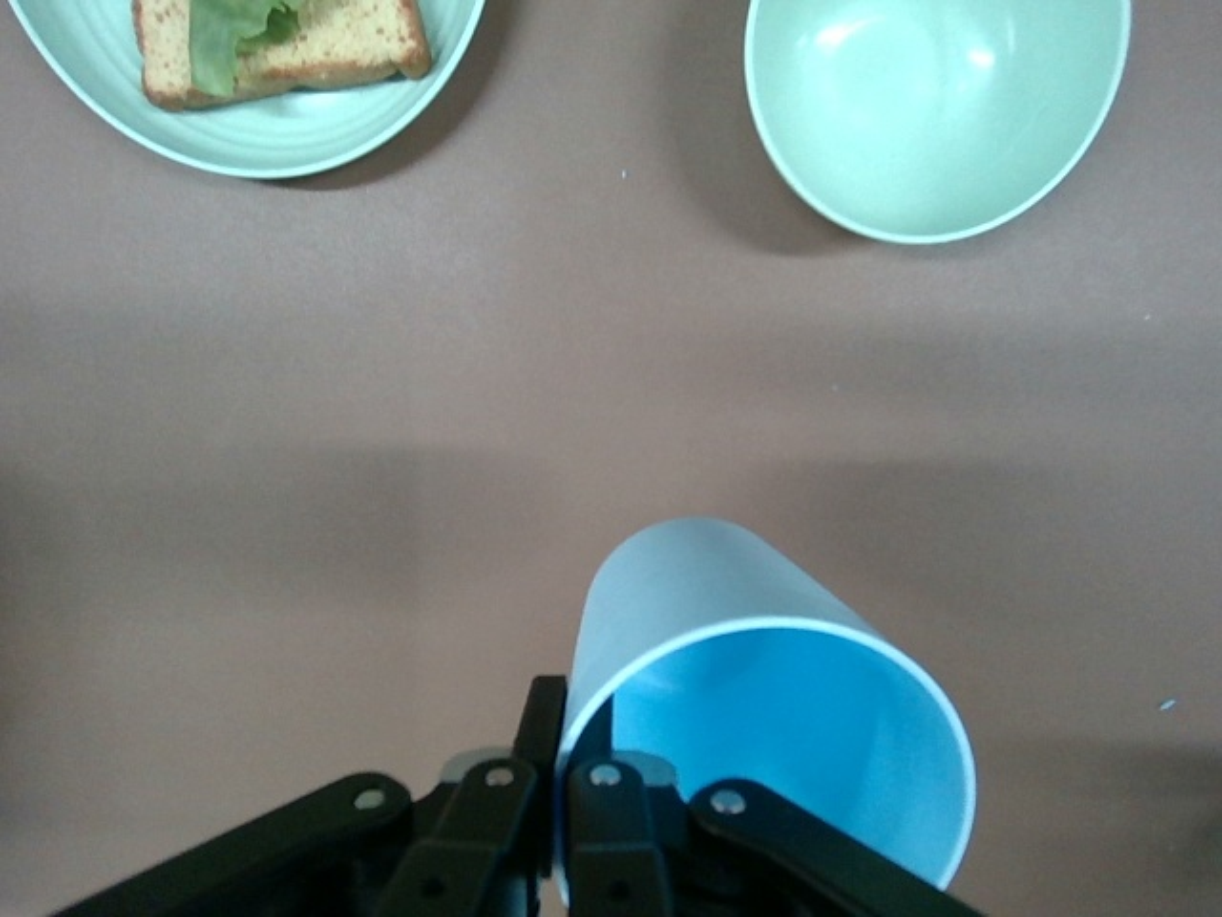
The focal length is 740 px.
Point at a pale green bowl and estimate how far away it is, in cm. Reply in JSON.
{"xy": [936, 115], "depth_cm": 30.5}
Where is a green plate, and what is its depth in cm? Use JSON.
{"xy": [363, 125], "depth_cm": 31.0}
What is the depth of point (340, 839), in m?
0.102
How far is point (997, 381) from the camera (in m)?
0.341
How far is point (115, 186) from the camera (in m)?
0.326
